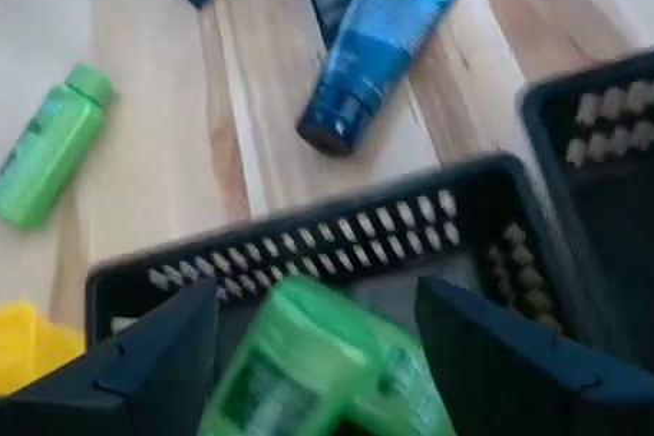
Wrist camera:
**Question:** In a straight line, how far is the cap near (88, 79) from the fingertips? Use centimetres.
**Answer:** Roughly 21.2 centimetres

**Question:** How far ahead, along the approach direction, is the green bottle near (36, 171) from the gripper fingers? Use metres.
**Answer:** Roughly 0.144 metres

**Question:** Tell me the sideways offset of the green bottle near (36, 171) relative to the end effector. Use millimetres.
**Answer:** 142 millimetres left

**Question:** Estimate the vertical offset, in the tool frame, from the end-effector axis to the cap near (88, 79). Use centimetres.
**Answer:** 3.5 centimetres up

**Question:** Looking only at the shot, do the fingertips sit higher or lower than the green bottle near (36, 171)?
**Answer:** Lower

